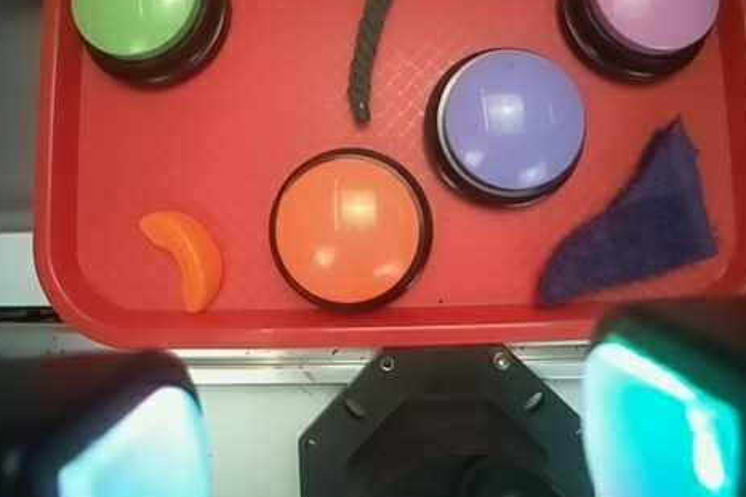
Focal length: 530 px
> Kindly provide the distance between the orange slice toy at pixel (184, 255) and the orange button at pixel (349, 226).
9.2 centimetres
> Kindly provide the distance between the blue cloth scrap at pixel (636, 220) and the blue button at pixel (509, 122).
9.2 centimetres
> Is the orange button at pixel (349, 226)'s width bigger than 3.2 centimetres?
yes
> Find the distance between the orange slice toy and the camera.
27.3 centimetres
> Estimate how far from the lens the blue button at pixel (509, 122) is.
25.6 centimetres
